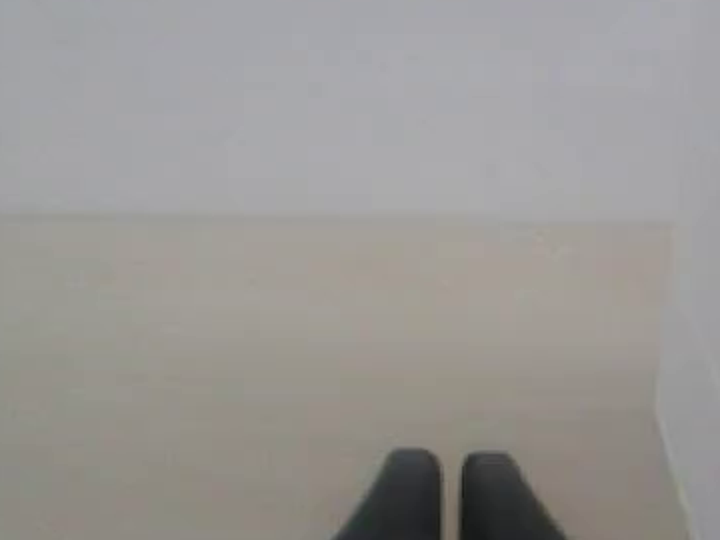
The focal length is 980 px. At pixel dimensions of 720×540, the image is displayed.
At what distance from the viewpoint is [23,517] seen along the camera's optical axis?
36.4 centimetres

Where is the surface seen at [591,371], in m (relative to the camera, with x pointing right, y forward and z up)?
(0.103, 0.429, -0.045)

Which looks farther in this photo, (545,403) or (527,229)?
(527,229)

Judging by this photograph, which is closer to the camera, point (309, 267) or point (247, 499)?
point (247, 499)

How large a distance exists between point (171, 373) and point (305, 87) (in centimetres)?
17.7

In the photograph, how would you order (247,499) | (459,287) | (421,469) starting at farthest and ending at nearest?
(459,287), (247,499), (421,469)

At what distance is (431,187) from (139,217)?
170mm

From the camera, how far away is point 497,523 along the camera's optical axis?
0.095 meters

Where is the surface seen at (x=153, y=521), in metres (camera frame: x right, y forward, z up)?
(-0.073, 0.359, -0.089)

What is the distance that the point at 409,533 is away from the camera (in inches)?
3.70

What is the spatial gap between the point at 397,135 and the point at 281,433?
0.205 m

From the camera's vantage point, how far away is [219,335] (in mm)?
471

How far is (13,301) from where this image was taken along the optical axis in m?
0.506

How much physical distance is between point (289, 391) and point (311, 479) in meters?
0.061

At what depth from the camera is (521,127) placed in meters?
0.535

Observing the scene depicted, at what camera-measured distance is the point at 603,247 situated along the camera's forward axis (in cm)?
54.2

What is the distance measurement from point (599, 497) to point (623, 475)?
1.7 centimetres

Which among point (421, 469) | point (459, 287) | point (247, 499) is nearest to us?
point (421, 469)

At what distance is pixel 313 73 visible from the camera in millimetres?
531

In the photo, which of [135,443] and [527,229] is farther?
[527,229]

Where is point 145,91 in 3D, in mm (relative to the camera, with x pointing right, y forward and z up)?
(-113, 542, 95)

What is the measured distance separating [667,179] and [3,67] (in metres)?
0.360

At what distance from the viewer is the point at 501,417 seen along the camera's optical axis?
1.318 feet
